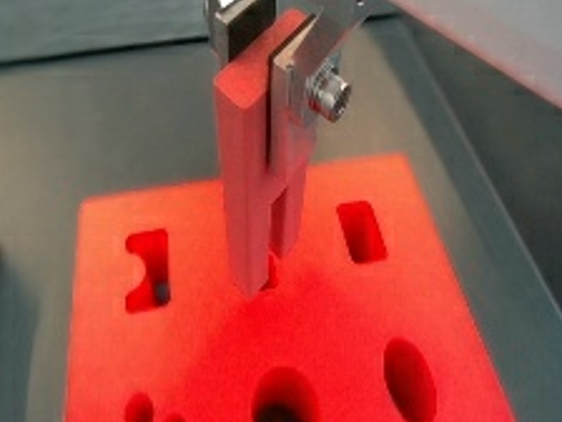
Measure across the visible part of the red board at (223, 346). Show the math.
Physical size ≈ 23.1 cm
Opposite edges: (71, 346), (482, 346)
Size in pixels = 482 - 71 = 411 px
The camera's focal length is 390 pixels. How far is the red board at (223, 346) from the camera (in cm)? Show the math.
Distance from the camera = focal length · physical size / size in pixels = 390 · 23.1 / 411 = 21.9 cm
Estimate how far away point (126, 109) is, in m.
0.37
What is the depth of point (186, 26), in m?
0.42
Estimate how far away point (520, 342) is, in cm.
27.4
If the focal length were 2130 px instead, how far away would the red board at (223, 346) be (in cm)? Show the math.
Distance from the camera = focal length · physical size / size in pixels = 2130 · 23.1 / 411 = 119.7 cm
